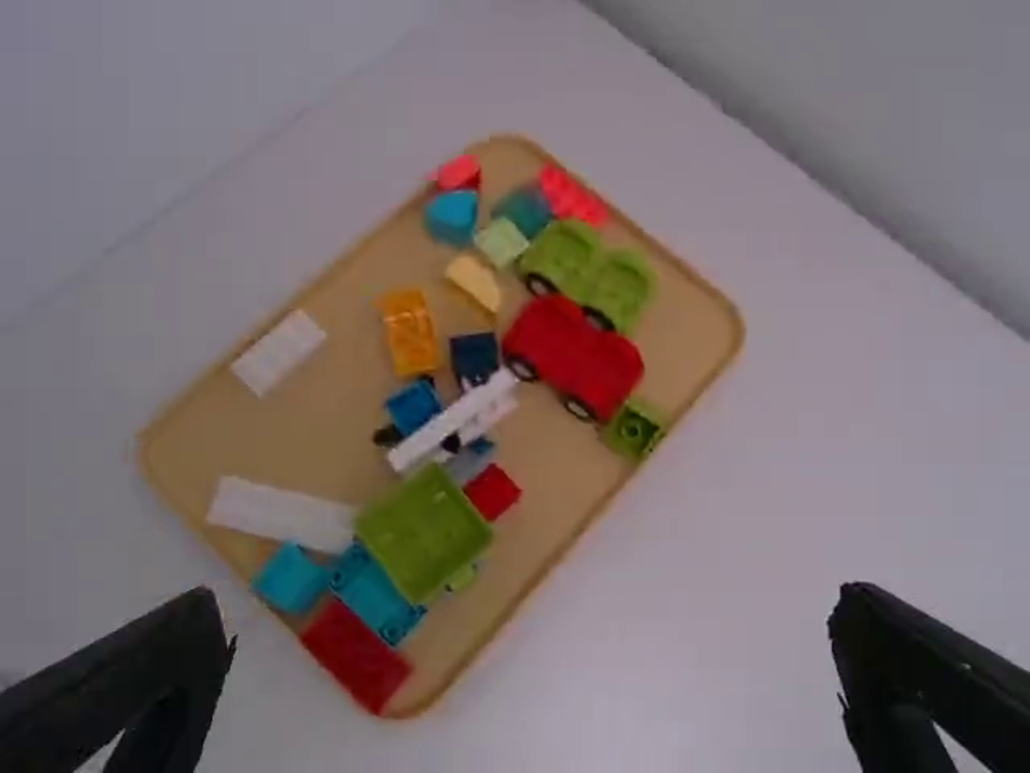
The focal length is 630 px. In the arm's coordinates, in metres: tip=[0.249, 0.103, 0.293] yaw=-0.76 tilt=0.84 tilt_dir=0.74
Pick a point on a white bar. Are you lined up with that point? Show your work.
White bar: pixel (454, 419)
Spot straight below the gripper: (491, 638)
Error right in the picture: about -0.026 m
Error up in the picture: about 0.131 m
Picture right, in the arm's axes = (cos(yaw), sin(yaw)) = (cos(-0.76), sin(-0.76)) = (0.725, -0.689)
Picture up, in the arm's axes = (-sin(yaw), cos(yaw)) = (0.689, 0.725)
Move = error right * picture right + error up * picture up = -0.026 * (0.725, -0.689) + 0.131 * (0.689, 0.725) = (0.071, 0.113) m
Goal = tip + move = (0.249, 0.103) + (0.071, 0.113) = (0.320, 0.216) m
Distance to move = sqrt(0.071^2 + 0.113^2) = 0.133 m
Lined up (within 0.02 m)? 0.133 >= 0.02, so no
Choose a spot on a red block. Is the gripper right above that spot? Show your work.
Red block: pixel (356, 653)
Spot straight below the gripper: (491, 638)
Error right in the picture: about -0.081 m
Error up in the picture: about -0.008 m
Picture right, in the arm's axes = (cos(yaw), sin(yaw)) = (cos(-0.76), sin(-0.76)) = (0.725, -0.689)
Picture up, in the arm's axes = (-sin(yaw), cos(yaw)) = (0.689, 0.725)
Move = error right * picture right + error up * picture up = -0.081 * (0.725, -0.689) + (-0.008) * (0.689, 0.725) = (-0.064, 0.050) m
Goal = tip + move = (0.249, 0.103) + (-0.064, 0.050) = (0.185, 0.153) m
Distance to move = sqrt((-0.064)^2 + 0.050^2) = 0.081 m
Lined up (within 0.02 m)? 0.081 >= 0.02, so no
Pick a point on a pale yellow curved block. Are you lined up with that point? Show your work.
Pale yellow curved block: pixel (475, 282)
Spot straight below the gripper: (491, 638)
Error right in the picture: about -0.016 m
Error up in the picture: about 0.235 m
Picture right, in the arm's axes = (cos(yaw), sin(yaw)) = (cos(-0.76), sin(-0.76)) = (0.725, -0.689)
Picture up, in the arm's axes = (-sin(yaw), cos(yaw)) = (0.689, 0.725)
Move = error right * picture right + error up * picture up = -0.016 * (0.725, -0.689) + 0.235 * (0.689, 0.725) = (0.150, 0.181) m
Goal = tip + move = (0.249, 0.103) + (0.150, 0.181) = (0.399, 0.284) m
Distance to move = sqrt(0.150^2 + 0.181^2) = 0.235 m
Lined up (within 0.02 m)? 0.235 >= 0.02, so no
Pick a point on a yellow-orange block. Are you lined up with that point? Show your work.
Yellow-orange block: pixel (411, 334)
Spot straight below the gripper: (491, 638)
Error right in the picture: about -0.059 m
Error up in the picture: about 0.197 m
Picture right, in the arm's axes = (cos(yaw), sin(yaw)) = (cos(-0.76), sin(-0.76)) = (0.725, -0.689)
Picture up, in the arm's axes = (-sin(yaw), cos(yaw)) = (0.689, 0.725)
Move = error right * picture right + error up * picture up = -0.059 * (0.725, -0.689) + 0.197 * (0.689, 0.725) = (0.093, 0.183) m
Goal = tip + move = (0.249, 0.103) + (0.093, 0.183) = (0.342, 0.286) m
Distance to move = sqrt(0.093^2 + 0.183^2) = 0.205 m
Lined up (within 0.02 m)? 0.205 >= 0.02, so no
